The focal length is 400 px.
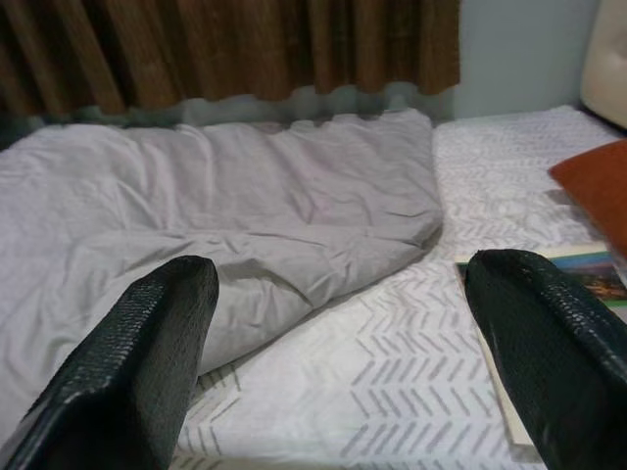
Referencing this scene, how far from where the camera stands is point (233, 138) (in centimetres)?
110.4

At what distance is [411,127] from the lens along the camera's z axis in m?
1.022

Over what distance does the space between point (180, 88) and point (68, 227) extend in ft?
1.927

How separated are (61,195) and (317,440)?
827 millimetres

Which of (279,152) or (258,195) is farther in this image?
(279,152)

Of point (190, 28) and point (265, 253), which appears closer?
point (265, 253)

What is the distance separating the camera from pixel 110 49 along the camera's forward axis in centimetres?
111.9

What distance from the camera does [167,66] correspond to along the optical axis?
44.57 inches

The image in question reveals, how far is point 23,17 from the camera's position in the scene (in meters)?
1.061

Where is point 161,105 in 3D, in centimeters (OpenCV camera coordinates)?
(-45.4, -37.8, 116.2)

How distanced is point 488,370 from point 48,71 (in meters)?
1.345

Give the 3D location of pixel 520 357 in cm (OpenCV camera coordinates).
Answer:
(4.0, 2.4, 7.8)

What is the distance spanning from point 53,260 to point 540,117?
116.2 cm

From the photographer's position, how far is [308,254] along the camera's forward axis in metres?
0.569

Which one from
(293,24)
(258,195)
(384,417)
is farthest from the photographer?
(293,24)

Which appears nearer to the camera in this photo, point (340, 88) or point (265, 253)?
point (265, 253)

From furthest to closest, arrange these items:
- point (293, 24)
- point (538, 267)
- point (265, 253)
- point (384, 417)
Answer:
point (293, 24)
point (265, 253)
point (384, 417)
point (538, 267)

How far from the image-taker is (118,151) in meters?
1.095

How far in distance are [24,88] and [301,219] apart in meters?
1.069

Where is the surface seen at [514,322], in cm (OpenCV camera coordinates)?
(4.0, 1.8, 8.0)

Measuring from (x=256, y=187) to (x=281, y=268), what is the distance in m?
0.374

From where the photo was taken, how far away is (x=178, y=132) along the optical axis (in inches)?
46.45

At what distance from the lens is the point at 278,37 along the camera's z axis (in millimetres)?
965
